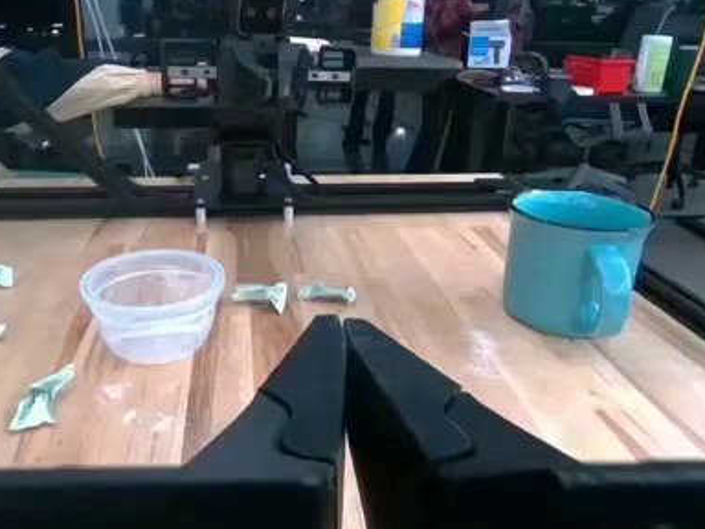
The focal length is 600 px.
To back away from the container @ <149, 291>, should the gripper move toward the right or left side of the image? Right.
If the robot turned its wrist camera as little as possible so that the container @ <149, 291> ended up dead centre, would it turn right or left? Left.
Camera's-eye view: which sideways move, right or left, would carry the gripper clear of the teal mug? Left.
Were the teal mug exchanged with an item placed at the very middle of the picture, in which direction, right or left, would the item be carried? Right.
